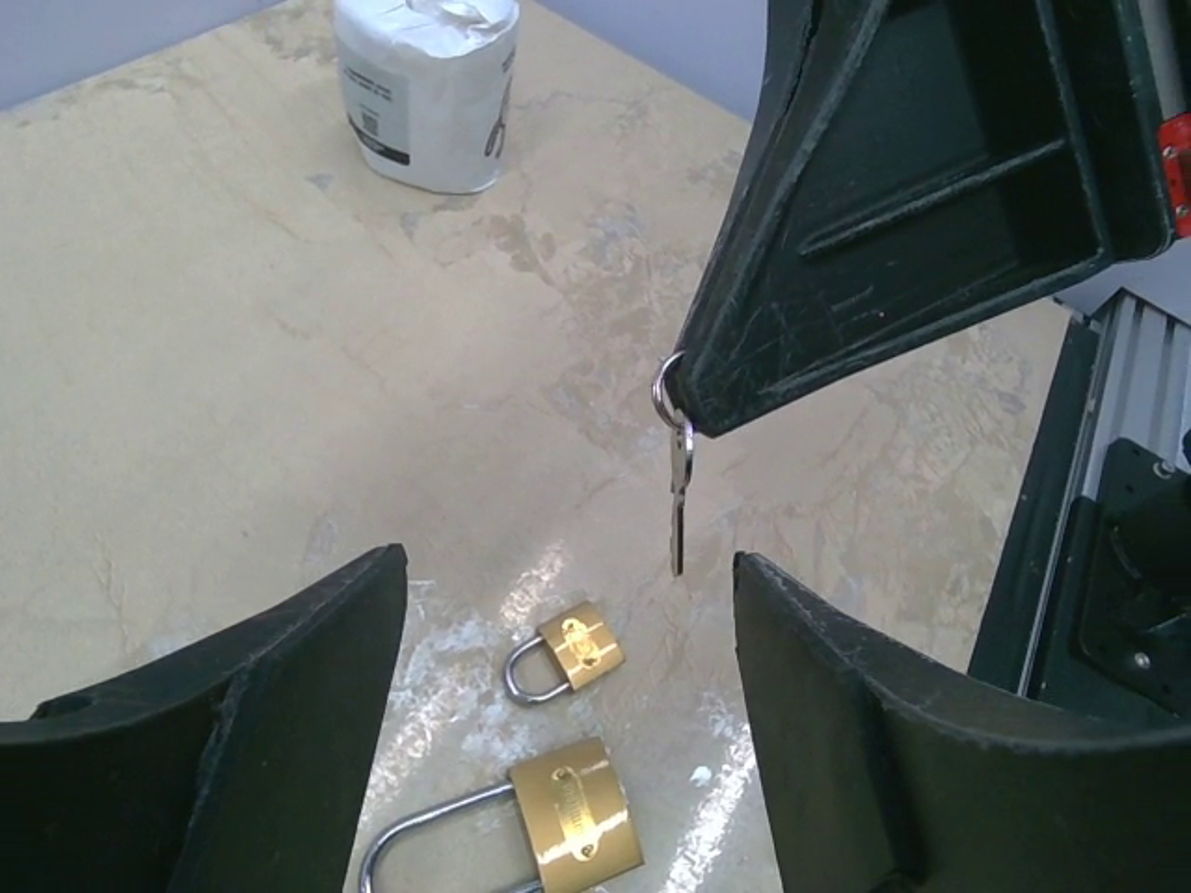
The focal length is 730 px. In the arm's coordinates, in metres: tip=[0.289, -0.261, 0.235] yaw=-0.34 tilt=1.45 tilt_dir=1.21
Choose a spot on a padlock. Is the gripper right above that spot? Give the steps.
Padlock: at (581, 642)
Spot straight below the gripper: (498, 780)
Offset right in the image ≈ 0.036 m
Offset up in the image ≈ 0.064 m
Image right, in the arm's axes = (cos(yaw), sin(yaw)) = (cos(-0.34), sin(-0.34)) = (0.943, -0.333)
Image up, in the arm's axes = (-sin(yaw), cos(yaw)) = (0.333, 0.943)
Move = offset right × image right + offset up × image up = 0.036 × (0.943, -0.333) + 0.064 × (0.333, 0.943) = (0.055, 0.048) m
Goal = tip + move = (0.289, -0.261) + (0.055, 0.048) = (0.344, -0.213) m
Length of the move = √(0.055² + 0.048²) = 0.073 m
Lined up (within 0.02 m)? 0.073 ≥ 0.02, so no
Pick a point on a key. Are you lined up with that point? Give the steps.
Key: at (680, 436)
Spot straight below the gripper: (498, 780)
Offset right in the image ≈ 0.017 m
Offset up in the image ≈ 0.015 m
Image right, in the arm's axes = (cos(yaw), sin(yaw)) = (cos(-0.34), sin(-0.34)) = (0.943, -0.333)
Image up, in the arm's axes = (-sin(yaw), cos(yaw)) = (0.333, 0.943)
Move = offset right × image right + offset up × image up = 0.017 × (0.943, -0.333) + 0.015 × (0.333, 0.943) = (0.021, 0.008) m
Goal = tip + move = (0.289, -0.261) + (0.021, 0.008) = (0.310, -0.253) m
Length of the move = √(0.021² + 0.008²) = 0.022 m
Lined up (within 0.02 m)? 0.022 ≥ 0.02, so no
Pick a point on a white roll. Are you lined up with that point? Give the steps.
White roll: at (423, 64)
Spot straight below the gripper: (498, 780)
Offset right in the image ≈ -0.082 m
Offset up in the image ≈ 0.382 m
Image right, in the arm's axes = (cos(yaw), sin(yaw)) = (cos(-0.34), sin(-0.34)) = (0.943, -0.333)
Image up, in the arm's axes = (-sin(yaw), cos(yaw)) = (0.333, 0.943)
Move = offset right × image right + offset up × image up = -0.082 × (0.943, -0.333) + 0.382 × (0.333, 0.943) = (0.050, 0.388) m
Goal = tip + move = (0.289, -0.261) + (0.050, 0.388) = (0.339, 0.127) m
Length of the move = √(0.050² + 0.388²) = 0.391 m
Lined up (within 0.02 m)? 0.391 ≥ 0.02, so no
